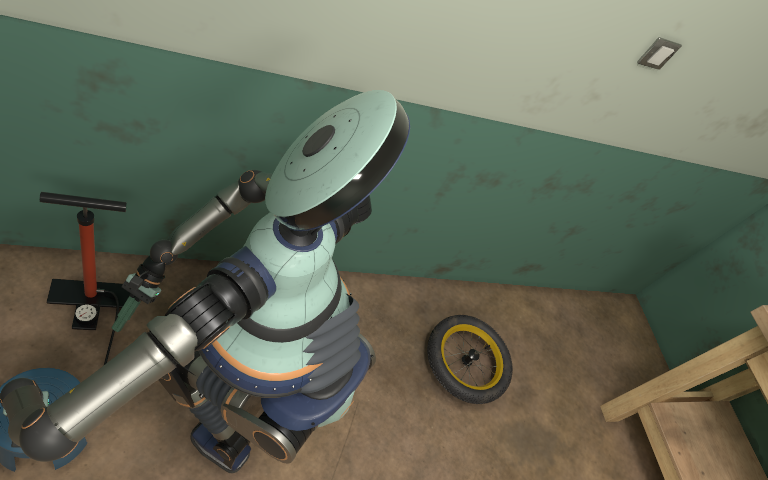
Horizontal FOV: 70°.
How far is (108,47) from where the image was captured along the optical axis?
4.153 feet

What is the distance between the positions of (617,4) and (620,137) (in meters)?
0.53

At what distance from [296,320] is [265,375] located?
0.469 ft

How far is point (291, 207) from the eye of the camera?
847 mm

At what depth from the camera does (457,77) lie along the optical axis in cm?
149.2

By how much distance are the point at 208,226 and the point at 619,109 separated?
1.27m

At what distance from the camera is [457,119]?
161.8 centimetres

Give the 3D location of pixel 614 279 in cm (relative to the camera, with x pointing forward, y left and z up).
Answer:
(267.3, -113.1, -19.4)

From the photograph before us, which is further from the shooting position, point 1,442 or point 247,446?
point 247,446

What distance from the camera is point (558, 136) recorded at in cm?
174.5

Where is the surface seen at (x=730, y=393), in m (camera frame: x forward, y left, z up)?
(2.238, -1.424, -0.631)

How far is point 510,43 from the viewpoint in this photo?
1.42 meters

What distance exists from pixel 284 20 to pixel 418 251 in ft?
3.75

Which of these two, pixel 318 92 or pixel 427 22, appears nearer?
pixel 427 22

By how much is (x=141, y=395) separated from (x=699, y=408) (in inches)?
82.79

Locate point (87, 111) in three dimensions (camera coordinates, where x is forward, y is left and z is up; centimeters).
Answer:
(140.6, 76.5, 33.2)

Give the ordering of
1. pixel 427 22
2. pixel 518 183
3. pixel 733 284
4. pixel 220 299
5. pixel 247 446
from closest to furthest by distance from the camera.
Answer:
pixel 220 299 → pixel 427 22 → pixel 247 446 → pixel 518 183 → pixel 733 284

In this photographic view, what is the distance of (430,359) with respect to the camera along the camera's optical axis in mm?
2087

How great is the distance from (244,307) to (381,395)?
1.10 m

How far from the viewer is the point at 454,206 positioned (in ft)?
6.50

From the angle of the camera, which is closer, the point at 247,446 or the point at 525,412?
the point at 247,446

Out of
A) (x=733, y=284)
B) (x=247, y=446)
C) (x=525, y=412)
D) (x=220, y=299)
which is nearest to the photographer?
(x=220, y=299)

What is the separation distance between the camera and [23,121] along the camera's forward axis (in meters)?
1.40
